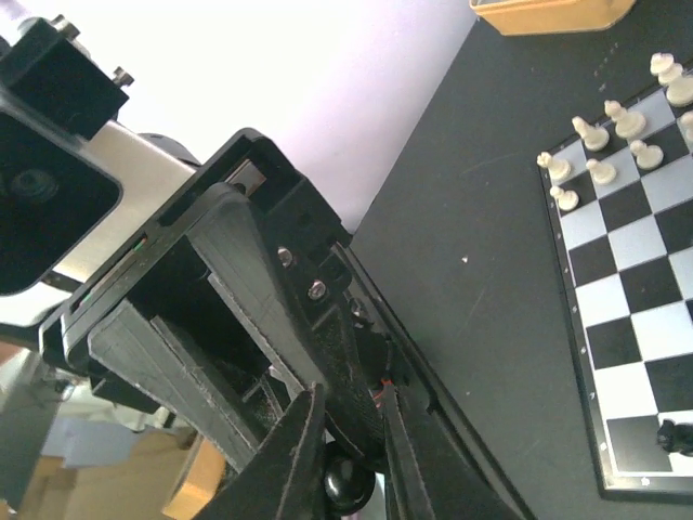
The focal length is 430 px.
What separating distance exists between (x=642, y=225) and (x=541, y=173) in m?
0.113

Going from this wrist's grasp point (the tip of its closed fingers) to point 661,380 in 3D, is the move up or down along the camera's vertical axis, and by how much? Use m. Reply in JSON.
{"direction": "down", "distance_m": 0.039}

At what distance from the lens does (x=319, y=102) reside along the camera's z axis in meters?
0.659

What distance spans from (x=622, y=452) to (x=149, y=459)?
249.4 cm

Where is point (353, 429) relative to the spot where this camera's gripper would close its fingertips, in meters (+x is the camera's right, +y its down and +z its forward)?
(0.000, 0.004, -0.002)

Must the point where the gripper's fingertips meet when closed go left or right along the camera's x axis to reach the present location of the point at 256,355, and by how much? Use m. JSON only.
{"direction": "left", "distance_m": 0.033}

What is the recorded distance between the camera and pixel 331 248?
0.166 meters

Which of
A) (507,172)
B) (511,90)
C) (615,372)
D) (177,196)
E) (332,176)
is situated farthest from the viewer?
(332,176)

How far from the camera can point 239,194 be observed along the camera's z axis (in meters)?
0.123

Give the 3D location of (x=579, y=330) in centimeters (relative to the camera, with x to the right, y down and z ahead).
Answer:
(17.4, 5.1, 30.7)

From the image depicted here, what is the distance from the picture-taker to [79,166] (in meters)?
0.100

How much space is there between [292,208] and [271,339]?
0.221 ft

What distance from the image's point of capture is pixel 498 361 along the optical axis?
14.81 inches

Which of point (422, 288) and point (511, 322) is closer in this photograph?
point (511, 322)

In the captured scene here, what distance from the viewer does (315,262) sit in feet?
0.519

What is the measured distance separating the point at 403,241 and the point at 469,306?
0.164 meters

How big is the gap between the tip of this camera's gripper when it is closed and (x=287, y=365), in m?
0.019

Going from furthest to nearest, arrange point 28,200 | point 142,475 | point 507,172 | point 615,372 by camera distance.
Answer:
1. point 142,475
2. point 507,172
3. point 615,372
4. point 28,200

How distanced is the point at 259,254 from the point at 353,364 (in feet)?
0.143

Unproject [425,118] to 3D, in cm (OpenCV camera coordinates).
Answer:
(12.2, -21.0, 62.3)

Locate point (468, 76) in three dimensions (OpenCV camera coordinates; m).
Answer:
(0.168, -0.246, 0.561)

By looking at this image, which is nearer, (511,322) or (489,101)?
(511,322)

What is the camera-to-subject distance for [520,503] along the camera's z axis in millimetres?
317

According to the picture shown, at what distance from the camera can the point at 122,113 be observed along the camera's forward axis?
0.592m

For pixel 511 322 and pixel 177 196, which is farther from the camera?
pixel 511 322

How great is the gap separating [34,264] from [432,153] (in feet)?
1.743

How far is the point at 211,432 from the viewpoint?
0.333 ft
